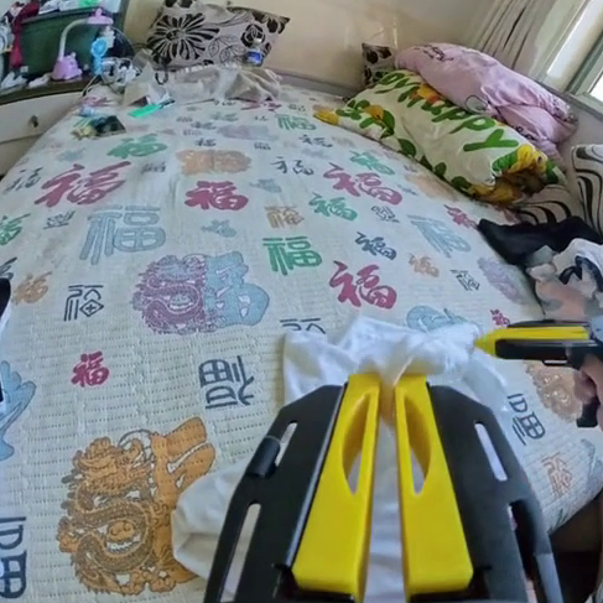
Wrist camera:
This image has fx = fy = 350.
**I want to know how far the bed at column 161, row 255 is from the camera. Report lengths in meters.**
0.557 m.

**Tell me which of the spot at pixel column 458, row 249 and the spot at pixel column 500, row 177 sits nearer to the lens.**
The spot at pixel column 458, row 249.

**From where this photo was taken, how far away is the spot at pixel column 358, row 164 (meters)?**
1.037 m.

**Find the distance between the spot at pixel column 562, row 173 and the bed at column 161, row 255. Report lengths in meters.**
1.480 m.

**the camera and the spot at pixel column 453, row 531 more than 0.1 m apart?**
No.

